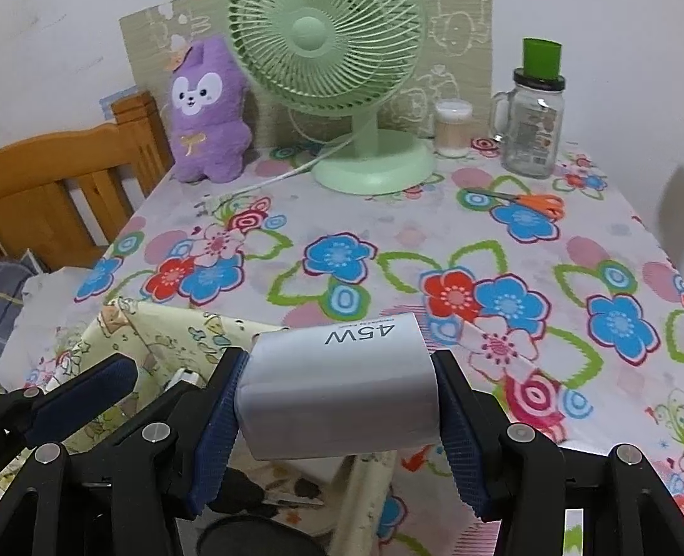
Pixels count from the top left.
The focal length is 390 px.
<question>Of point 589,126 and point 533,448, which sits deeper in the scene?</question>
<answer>Point 589,126.</answer>
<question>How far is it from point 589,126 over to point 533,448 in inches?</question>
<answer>Roughly 27.1 inches.</answer>
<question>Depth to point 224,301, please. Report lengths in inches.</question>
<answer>Roughly 14.3 inches.</answer>
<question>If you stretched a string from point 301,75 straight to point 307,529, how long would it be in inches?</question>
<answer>Roughly 15.3 inches.</answer>
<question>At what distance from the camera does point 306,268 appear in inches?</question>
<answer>Roughly 15.1 inches.</answer>
